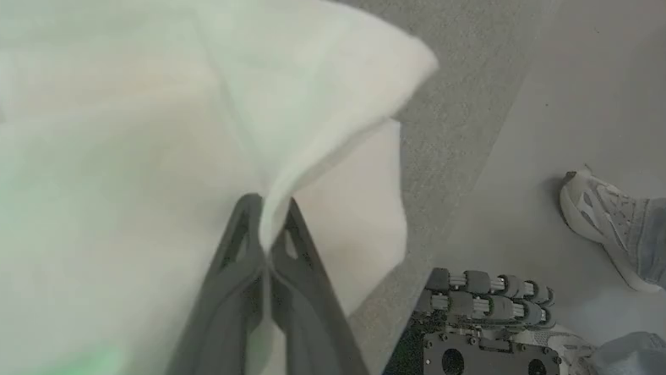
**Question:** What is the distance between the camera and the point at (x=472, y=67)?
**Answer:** 0.197 meters.

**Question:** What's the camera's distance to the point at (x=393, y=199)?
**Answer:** 0.160 meters.

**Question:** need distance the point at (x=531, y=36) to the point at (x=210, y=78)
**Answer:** 0.178 meters.

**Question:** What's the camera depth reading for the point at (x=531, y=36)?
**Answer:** 0.226 meters.

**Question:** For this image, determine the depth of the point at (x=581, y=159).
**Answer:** 0.875 meters.

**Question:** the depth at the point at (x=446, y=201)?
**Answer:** 0.179 meters.

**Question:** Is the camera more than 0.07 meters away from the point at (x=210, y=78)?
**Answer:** Yes.

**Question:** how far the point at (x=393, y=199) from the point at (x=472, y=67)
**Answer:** 0.082 meters.

